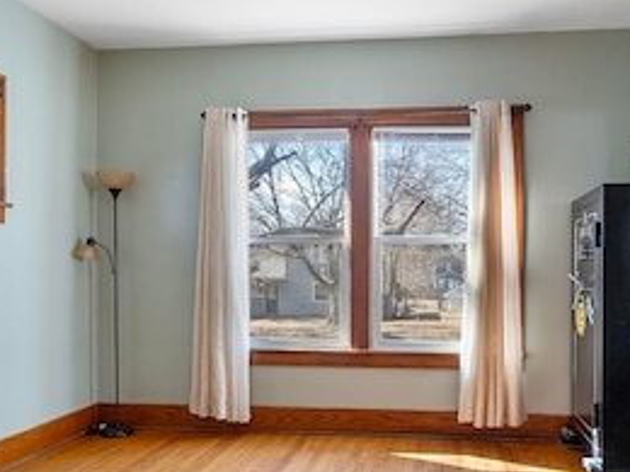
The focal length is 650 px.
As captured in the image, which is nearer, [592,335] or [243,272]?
[592,335]

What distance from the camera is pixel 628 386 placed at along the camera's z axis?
127 inches

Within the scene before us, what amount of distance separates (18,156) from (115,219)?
0.90 meters

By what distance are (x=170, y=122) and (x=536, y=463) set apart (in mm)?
3314

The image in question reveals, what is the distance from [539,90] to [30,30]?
3.19 m

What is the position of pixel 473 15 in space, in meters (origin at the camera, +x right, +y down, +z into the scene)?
(0.99, -1.33, 4.04)

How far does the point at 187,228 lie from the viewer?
15.4 feet

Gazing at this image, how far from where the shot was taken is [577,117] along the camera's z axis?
13.9 feet

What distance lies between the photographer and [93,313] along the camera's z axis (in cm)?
472

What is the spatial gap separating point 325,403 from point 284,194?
149cm

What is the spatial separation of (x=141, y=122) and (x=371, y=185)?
1.69 metres

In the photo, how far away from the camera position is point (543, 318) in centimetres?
420

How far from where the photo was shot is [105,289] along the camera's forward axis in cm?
477

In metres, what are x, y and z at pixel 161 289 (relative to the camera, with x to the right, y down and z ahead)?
(-1.06, 0.39, 4.71)

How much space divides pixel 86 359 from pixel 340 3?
9.43 feet

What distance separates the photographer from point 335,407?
4.45m

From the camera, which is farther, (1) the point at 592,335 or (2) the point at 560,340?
(2) the point at 560,340

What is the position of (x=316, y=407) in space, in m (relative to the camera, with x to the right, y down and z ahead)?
(0.03, 1.20, 4.47)

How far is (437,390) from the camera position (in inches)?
170

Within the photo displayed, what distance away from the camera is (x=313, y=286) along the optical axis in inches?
182

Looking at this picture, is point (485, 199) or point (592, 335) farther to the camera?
point (485, 199)
